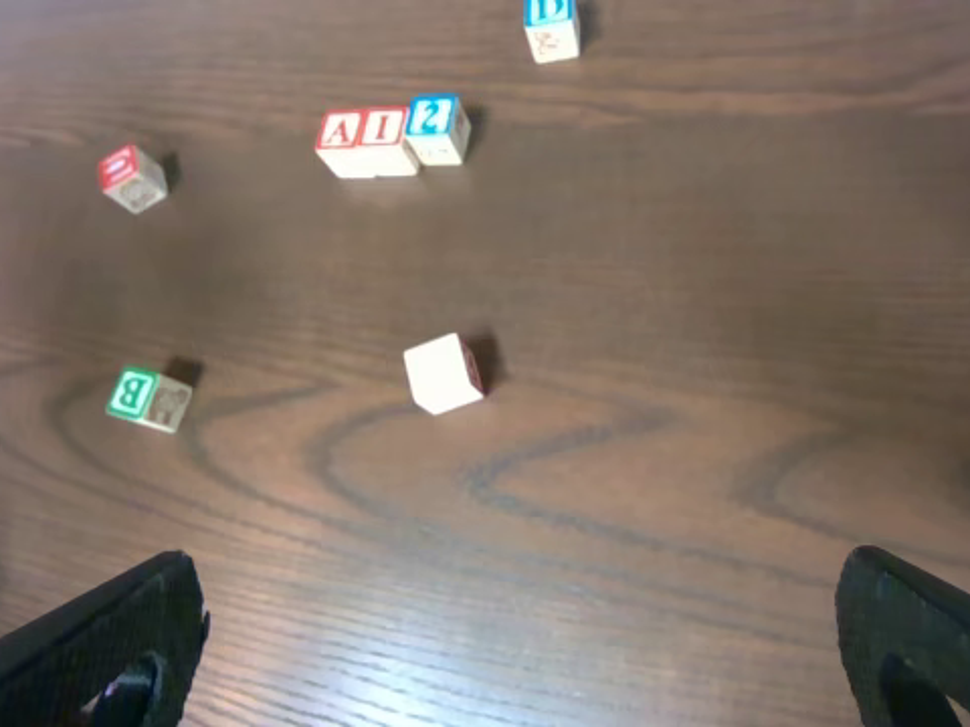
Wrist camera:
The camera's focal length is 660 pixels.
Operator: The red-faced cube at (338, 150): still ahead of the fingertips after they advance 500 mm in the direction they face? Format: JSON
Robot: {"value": false}
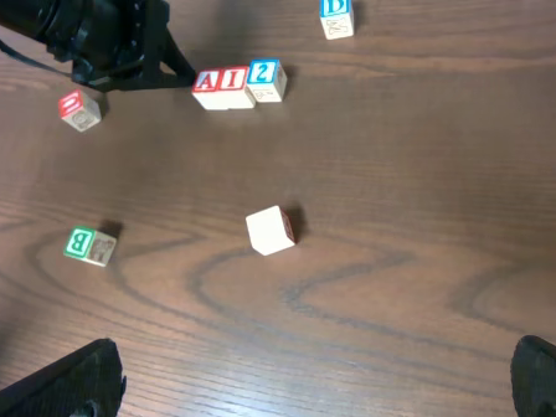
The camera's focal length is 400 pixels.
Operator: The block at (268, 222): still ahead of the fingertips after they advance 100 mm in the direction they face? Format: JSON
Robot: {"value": true}
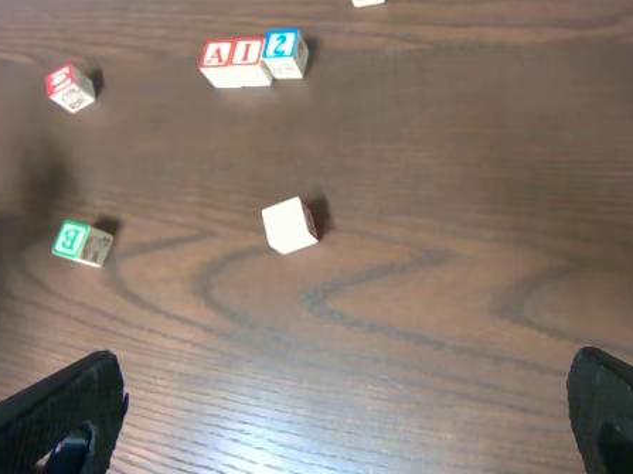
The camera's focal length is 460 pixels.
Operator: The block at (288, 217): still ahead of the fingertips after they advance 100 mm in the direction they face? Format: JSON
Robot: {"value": true}
